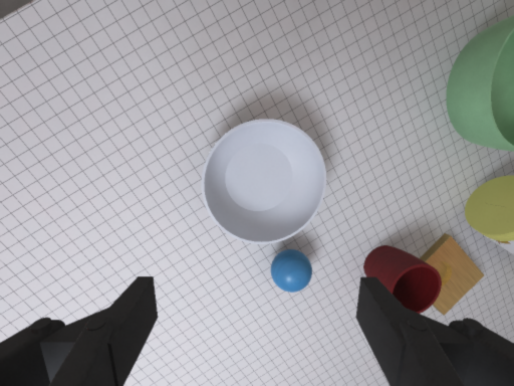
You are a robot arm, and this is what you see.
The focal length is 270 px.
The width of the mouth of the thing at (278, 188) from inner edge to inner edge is 10.1 centimetres.
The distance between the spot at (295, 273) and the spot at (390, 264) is 9.5 centimetres.
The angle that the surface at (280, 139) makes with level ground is 41°.
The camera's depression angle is 73°.
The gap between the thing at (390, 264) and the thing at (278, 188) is 9.3 centimetres.
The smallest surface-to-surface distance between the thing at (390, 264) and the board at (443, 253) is 0.9 centimetres.
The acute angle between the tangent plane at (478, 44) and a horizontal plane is 83°.
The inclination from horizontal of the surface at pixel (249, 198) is 0°.
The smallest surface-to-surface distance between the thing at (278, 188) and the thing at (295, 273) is 2.0 centimetres.
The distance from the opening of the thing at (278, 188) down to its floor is 3.0 centimetres.
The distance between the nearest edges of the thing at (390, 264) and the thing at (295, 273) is 6.6 centimetres.
